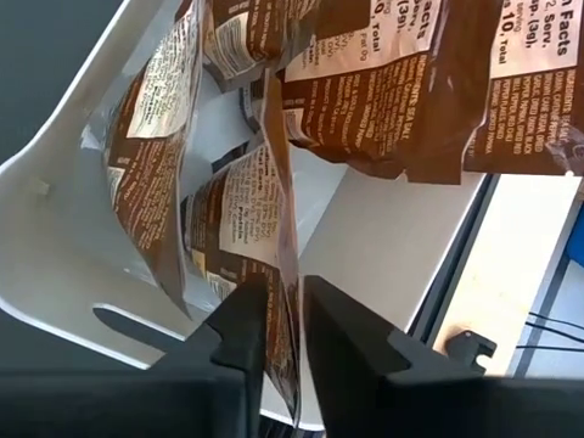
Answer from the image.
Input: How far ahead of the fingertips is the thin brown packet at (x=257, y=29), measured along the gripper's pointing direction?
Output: Ignoring sideways offset, the thin brown packet at (x=257, y=29) is ahead of the fingertips along the gripper's axis by 4.0 centimeters.
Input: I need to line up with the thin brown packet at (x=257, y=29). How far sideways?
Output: Relative to the jaws, the side-to-side position of the thin brown packet at (x=257, y=29) is 0.8 centimeters left.
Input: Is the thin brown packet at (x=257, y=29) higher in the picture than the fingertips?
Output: Yes.
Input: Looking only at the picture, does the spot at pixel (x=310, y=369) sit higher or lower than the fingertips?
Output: In the picture, the spot at pixel (x=310, y=369) appears lower than the fingertips.
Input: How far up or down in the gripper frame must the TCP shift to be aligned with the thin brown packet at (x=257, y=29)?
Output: In the wrist camera image, the vertical offset of the thin brown packet at (x=257, y=29) from the gripper's pointing line is 6.8 centimeters up.
